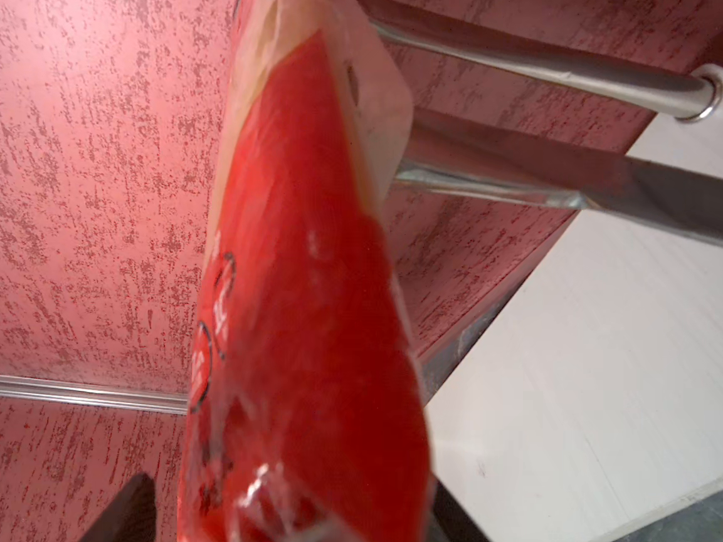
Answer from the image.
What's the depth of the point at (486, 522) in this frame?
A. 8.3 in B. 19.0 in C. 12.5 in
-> B
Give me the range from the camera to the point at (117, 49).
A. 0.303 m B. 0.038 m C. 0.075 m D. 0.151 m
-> A
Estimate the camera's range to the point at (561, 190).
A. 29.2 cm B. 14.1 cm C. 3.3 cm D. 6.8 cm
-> B
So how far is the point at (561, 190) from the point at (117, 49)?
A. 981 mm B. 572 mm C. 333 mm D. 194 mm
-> C
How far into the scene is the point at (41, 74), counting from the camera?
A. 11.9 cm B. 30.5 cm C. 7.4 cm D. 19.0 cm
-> B
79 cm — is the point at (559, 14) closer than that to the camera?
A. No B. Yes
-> B
